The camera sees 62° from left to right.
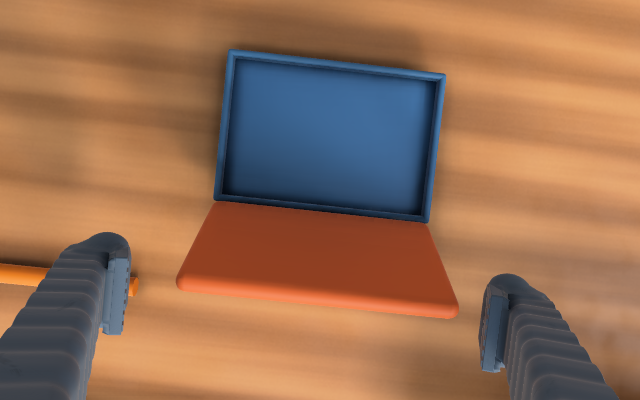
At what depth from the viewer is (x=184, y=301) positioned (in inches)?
13.51

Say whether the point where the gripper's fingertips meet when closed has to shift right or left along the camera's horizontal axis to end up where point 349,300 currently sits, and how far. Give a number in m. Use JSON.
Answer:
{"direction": "right", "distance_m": 0.020}

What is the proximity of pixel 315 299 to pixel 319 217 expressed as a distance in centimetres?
7.8

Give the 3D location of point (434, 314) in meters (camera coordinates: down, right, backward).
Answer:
(0.052, 0.052, -0.243)

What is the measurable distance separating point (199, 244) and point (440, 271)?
12.0 centimetres

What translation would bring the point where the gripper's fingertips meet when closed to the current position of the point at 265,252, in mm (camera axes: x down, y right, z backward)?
(-27, -20, 33)

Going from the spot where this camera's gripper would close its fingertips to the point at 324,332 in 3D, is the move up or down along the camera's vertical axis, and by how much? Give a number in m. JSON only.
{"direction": "down", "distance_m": 0.033}

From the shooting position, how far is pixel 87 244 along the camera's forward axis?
271 mm

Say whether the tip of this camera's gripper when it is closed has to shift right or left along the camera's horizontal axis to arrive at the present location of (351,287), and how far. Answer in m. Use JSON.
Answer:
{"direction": "right", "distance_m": 0.021}

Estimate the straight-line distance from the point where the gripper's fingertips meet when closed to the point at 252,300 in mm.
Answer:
59

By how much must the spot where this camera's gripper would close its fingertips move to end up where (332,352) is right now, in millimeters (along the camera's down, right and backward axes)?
(46, 15, -49)

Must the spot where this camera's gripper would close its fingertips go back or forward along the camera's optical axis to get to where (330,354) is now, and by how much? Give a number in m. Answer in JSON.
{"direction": "forward", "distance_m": 0.049}

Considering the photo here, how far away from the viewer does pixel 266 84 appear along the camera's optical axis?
0.324m

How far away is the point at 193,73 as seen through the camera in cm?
33.6

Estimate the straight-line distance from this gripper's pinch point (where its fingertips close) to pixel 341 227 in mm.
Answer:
42

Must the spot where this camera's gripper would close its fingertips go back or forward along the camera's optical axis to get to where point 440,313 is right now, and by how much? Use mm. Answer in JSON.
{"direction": "back", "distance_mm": 56}

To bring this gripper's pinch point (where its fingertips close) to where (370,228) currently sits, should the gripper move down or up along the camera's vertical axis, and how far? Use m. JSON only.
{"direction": "up", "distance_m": 0.037}

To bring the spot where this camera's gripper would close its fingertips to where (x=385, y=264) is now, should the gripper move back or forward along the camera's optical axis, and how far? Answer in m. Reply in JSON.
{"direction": "back", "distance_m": 0.031}

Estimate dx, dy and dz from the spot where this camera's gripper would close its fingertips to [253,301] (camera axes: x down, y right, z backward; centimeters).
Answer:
(1.2, -3.5, -4.6)

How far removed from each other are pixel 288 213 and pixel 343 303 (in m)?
0.085
